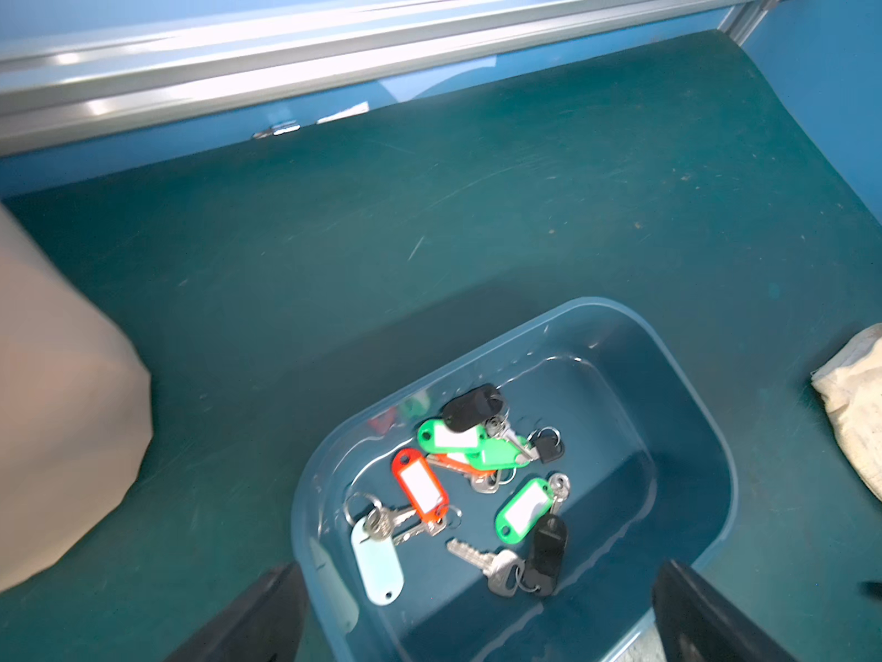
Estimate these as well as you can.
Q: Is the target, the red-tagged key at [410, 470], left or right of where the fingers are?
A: Left
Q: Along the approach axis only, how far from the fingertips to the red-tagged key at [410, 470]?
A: 11.9 centimetres
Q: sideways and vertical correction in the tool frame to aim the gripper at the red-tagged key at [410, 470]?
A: Left 4.6 centimetres and down 8.8 centimetres
